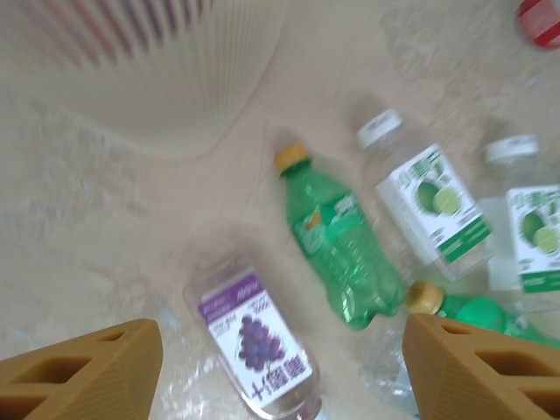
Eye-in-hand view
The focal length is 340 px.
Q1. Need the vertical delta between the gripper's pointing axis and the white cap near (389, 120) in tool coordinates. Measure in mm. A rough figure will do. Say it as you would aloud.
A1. up by ten millimetres

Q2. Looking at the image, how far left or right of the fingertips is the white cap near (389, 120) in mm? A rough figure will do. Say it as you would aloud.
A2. right by ninety-six millimetres

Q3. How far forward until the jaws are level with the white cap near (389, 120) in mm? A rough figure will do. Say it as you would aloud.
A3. two hundred thirty-two millimetres

